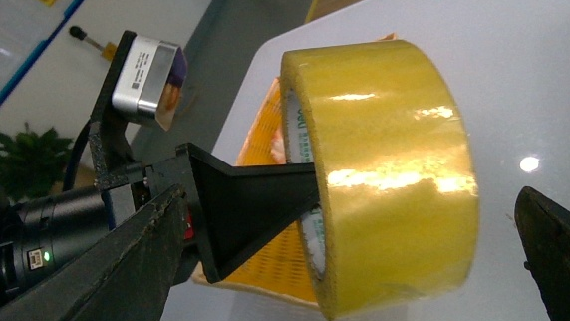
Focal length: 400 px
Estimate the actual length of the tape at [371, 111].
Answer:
7.9 cm
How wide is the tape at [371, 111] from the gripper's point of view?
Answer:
4.1 cm
